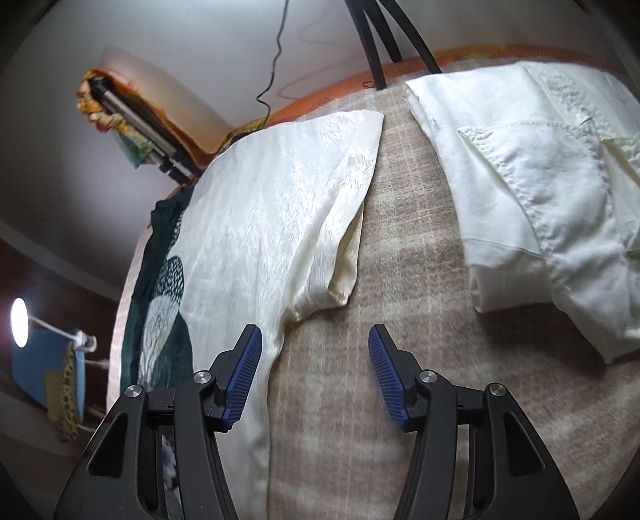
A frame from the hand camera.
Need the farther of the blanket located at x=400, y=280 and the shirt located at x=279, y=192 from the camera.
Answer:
shirt
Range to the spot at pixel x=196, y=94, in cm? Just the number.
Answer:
31.3
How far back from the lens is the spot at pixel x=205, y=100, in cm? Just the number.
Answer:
32.7
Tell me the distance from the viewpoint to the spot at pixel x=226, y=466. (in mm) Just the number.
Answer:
133
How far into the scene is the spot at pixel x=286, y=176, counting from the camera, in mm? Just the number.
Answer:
221
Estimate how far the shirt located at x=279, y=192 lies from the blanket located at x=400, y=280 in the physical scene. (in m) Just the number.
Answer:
0.138
